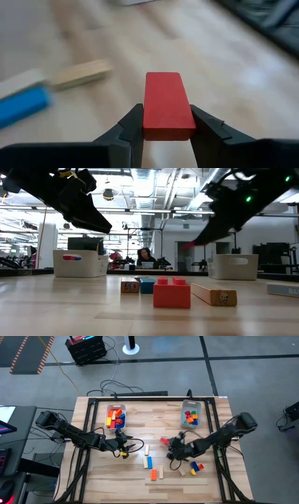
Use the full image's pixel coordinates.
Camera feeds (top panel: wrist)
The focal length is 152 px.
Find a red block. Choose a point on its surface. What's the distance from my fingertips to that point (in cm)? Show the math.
Where the fingertips would meet: pixel (166, 111), depth: about 10.9 cm
Red block: pixel (166, 103), depth: about 9.8 cm
Ahead = object depth - fingertip depth = 9.8 - 10.9 = -1.1 cm
Right of the fingertips: about -0.1 cm
Down from the fingertips: about -0.6 cm
Distance = sqrt(ahead^2 + right^2 + down^2) = sqrt((-1.1)^2 + (-0.1)^2 + (-0.6)^2) = 1.3 cm
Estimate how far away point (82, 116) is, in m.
0.188
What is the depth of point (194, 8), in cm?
38.3
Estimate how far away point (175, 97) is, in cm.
10.4
